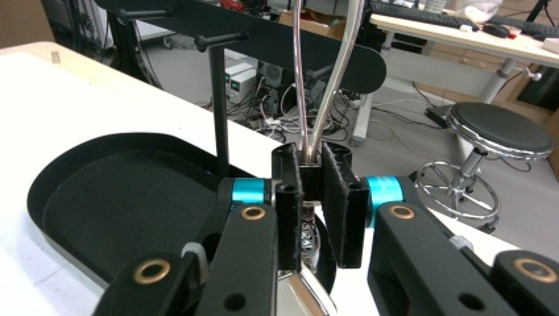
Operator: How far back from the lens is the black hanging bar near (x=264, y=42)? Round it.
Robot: About 0.18 m.
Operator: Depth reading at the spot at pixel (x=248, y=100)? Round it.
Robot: About 1.63 m.
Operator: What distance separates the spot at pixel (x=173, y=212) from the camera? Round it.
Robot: About 0.29 m.
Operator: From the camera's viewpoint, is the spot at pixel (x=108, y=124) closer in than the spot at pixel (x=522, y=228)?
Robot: Yes.
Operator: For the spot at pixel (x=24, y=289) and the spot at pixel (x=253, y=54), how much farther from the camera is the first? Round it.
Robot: About 0.04 m.
